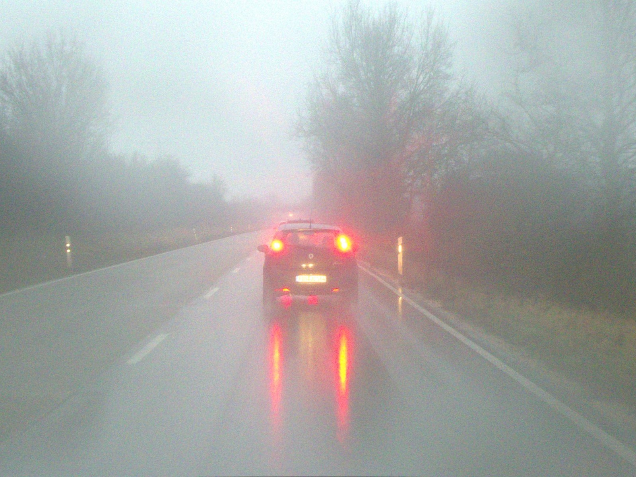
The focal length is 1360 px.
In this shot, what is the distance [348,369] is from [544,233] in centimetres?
1345

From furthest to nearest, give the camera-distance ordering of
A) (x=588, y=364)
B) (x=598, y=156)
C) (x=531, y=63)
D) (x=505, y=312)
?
(x=531, y=63) → (x=598, y=156) → (x=505, y=312) → (x=588, y=364)

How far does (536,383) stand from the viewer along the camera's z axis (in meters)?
12.8

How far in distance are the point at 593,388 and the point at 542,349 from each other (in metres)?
3.63

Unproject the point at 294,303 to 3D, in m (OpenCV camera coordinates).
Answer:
(-0.39, 1.07, 22.66)

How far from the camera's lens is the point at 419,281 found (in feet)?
126

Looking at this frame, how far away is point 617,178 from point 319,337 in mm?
11103

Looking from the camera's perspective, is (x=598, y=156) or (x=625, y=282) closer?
(x=625, y=282)

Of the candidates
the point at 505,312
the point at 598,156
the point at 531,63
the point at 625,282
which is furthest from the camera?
the point at 531,63

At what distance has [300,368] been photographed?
22653 millimetres

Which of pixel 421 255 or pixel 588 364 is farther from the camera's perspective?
pixel 421 255

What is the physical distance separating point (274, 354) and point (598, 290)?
8484 millimetres

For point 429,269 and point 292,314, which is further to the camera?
point 429,269

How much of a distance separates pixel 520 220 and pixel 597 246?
6.91 m

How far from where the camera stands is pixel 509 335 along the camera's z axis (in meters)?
18.3

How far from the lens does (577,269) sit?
30.2 metres

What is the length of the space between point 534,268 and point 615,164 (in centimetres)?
445

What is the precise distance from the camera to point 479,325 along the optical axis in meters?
20.1

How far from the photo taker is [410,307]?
38413mm

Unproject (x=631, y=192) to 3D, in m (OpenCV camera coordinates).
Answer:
(7.07, -1.03, 30.75)

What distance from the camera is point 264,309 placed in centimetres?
2265

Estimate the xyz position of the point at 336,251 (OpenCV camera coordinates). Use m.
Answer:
(0.31, 0.21, 22.71)

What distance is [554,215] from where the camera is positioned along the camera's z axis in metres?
36.7
